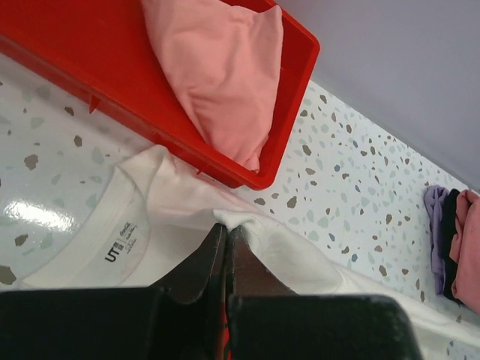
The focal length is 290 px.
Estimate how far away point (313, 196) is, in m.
0.48
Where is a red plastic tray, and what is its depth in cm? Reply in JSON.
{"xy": [87, 45], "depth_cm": 36.1}
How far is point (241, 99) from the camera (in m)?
0.36
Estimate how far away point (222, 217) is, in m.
0.14
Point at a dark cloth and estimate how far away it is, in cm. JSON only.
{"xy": [447, 225], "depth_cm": 57.1}
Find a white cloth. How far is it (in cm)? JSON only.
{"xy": [185, 202], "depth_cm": 36.2}
